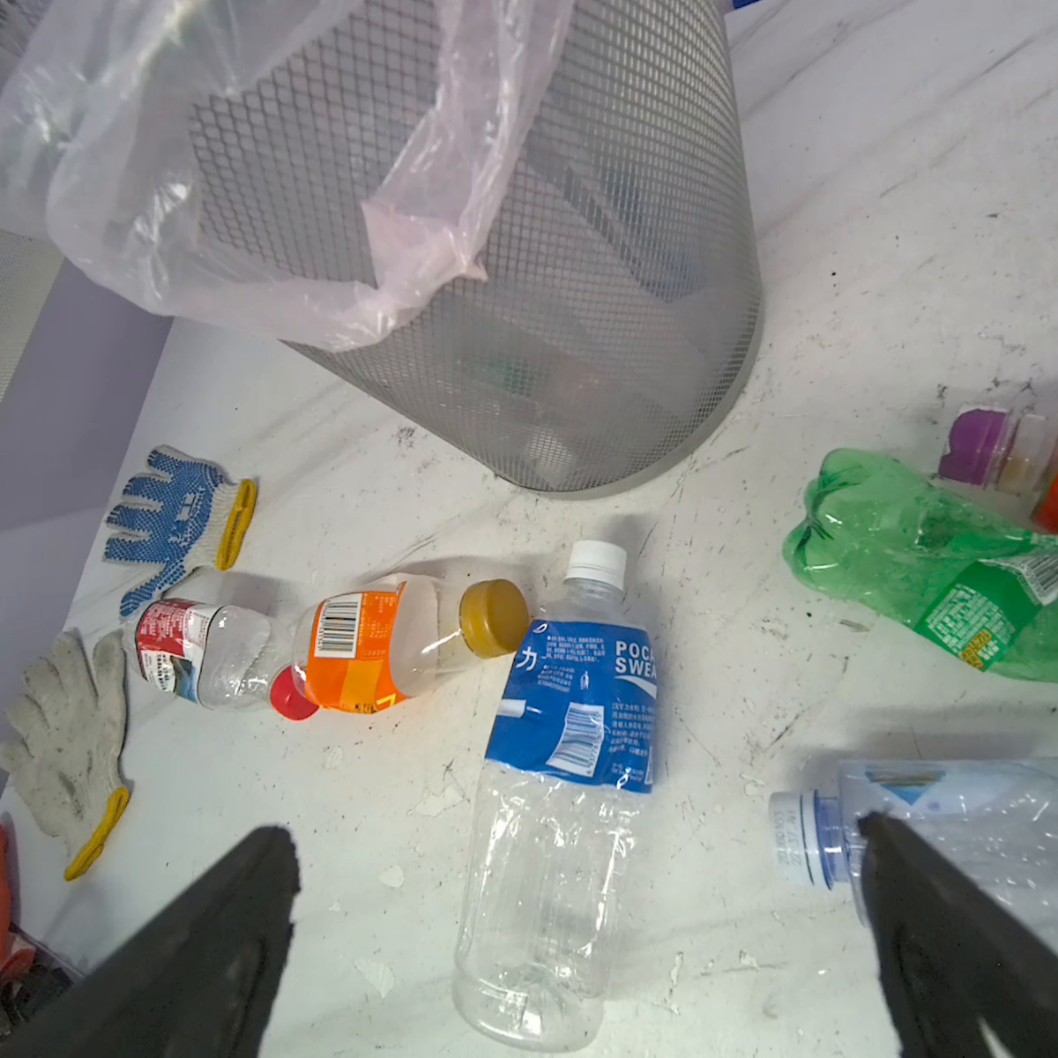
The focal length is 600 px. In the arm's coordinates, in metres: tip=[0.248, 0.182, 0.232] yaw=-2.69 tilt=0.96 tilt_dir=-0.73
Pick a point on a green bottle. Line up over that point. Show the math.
Green bottle: pixel (1034, 604)
Spot straight below the gripper: (772, 806)
Offset right in the picture: about 0.103 m
Offset up in the picture: about 0.066 m
Picture right, in the arm's axes = (cos(yaw), sin(yaw)) = (cos(-2.69), sin(-2.69)) = (-0.900, -0.436)
Picture up, in the arm's axes = (-sin(yaw), cos(yaw)) = (0.436, -0.900)
Move = offset right * picture right + offset up * picture up = 0.103 * (-0.900, -0.436) + 0.066 * (0.436, -0.900) = (-0.064, -0.104) m
Goal = tip + move = (0.248, 0.182) + (-0.064, -0.104) = (0.184, 0.078) m
Length of the move = sqrt((-0.064)^2 + (-0.104)^2) = 0.122 m
Already lined up (within 0.02 m)? 0.122 >= 0.02, so no
